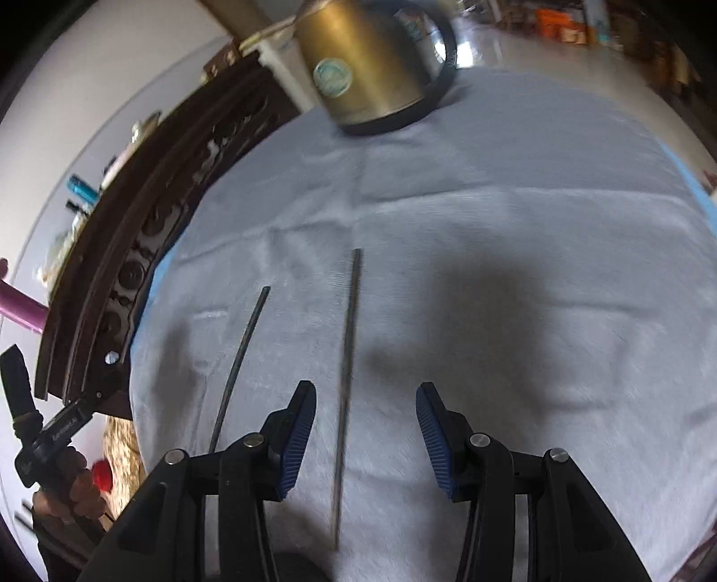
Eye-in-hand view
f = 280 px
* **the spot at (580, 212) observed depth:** 158 millimetres
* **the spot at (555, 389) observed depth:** 132 millimetres
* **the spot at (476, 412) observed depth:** 148 millimetres
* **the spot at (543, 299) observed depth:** 154 millimetres
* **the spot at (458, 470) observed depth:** 68 millimetres
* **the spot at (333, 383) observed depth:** 195 millimetres
